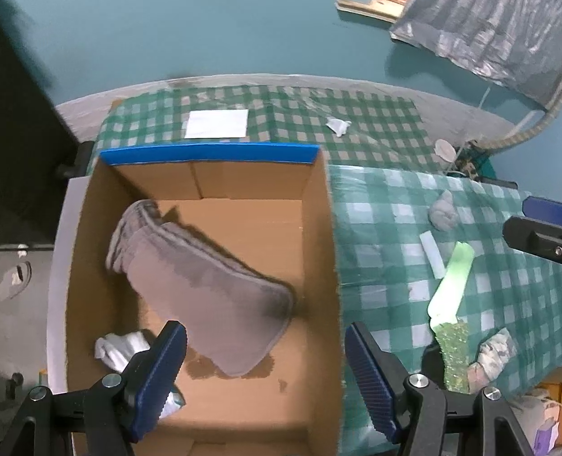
grey folded garment position in the image: x=202, y=281
open cardboard box position in the image: x=320, y=264
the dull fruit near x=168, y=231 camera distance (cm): Not found.
light green strip (x, y): x=449, y=281
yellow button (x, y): No yellow button visible.
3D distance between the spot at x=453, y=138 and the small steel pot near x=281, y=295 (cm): Small steel pot not visible.
table in frame: Yep.
the spot at x=155, y=298 distance from the spot at x=253, y=330 (cm): 10
range to the spot at x=209, y=408 (cm): 25
